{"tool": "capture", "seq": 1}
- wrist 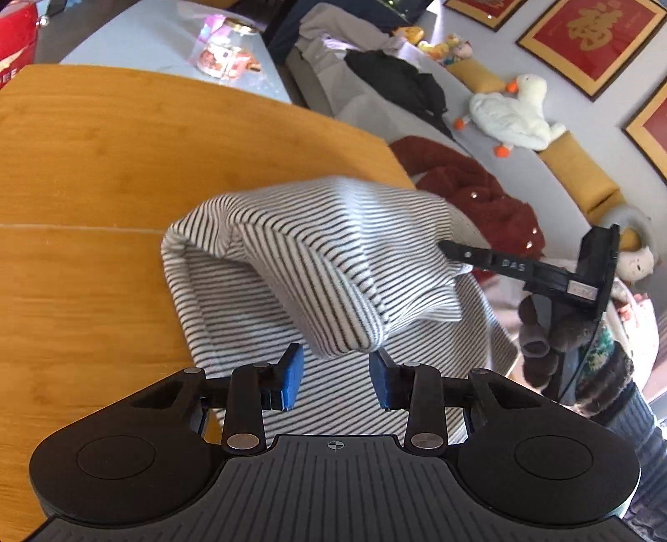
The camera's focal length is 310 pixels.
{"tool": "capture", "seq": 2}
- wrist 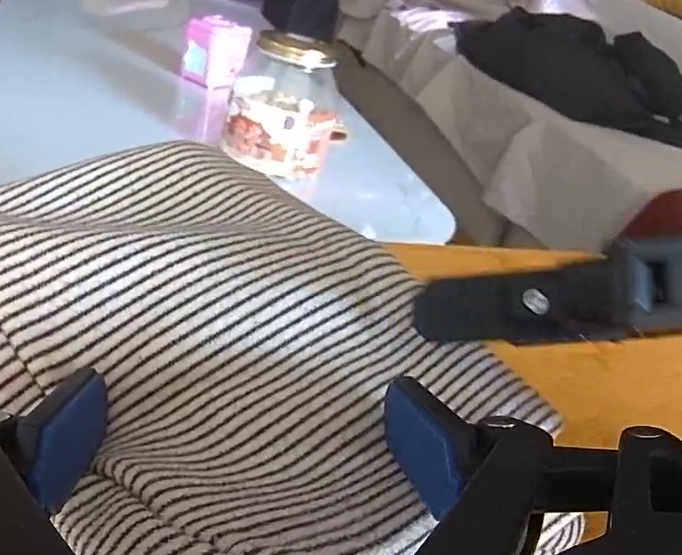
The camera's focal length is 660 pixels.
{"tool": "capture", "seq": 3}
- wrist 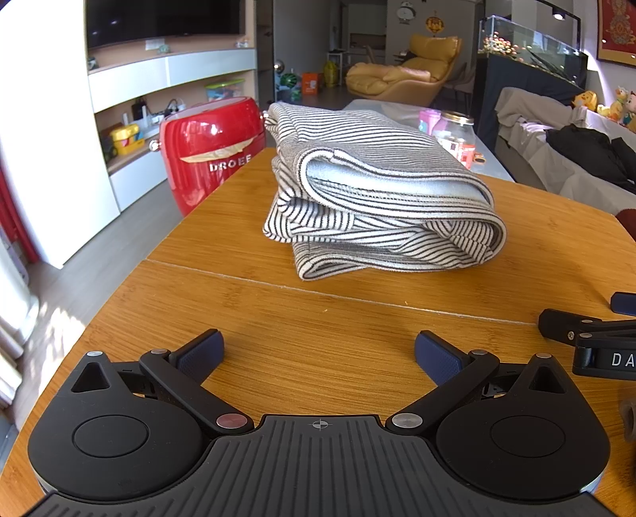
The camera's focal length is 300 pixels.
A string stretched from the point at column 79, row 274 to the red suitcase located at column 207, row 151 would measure 95.3cm.
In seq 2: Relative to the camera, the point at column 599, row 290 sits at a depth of 14.3cm.
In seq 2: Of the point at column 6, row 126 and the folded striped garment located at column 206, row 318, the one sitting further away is the point at column 6, row 126.
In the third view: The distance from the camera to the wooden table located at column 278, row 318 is 16.9cm.
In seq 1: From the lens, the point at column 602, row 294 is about 21.0cm away.
